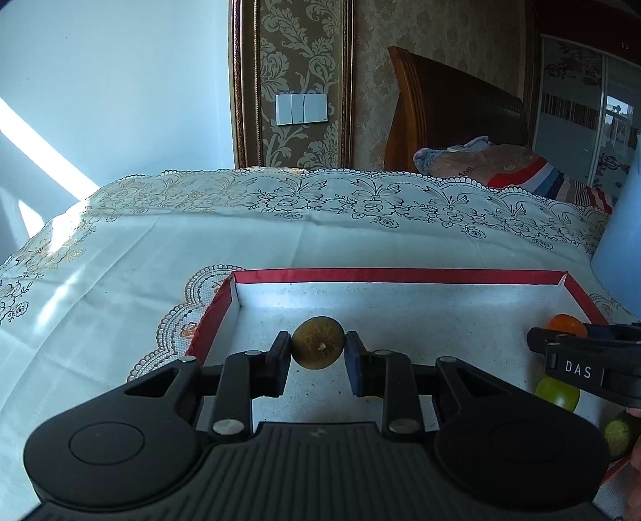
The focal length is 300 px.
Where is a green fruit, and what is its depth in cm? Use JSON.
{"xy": [557, 389], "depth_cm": 12.8}
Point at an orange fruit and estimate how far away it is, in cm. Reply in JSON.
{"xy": [564, 322], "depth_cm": 16.9}
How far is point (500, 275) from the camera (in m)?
0.226
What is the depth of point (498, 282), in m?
0.225
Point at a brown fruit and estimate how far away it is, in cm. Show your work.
Position in the image: (319, 339)
Opposite edges: (317, 369), (318, 317)
Apparent size = √((318 - 317)² + (369 - 317)²) = 52 px
Actual size ≈ 2.6 cm
Depth = focal length × actual size / apparent size = 300 × 2.6 / 52 = 15.0 cm
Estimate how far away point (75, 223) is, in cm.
37.2
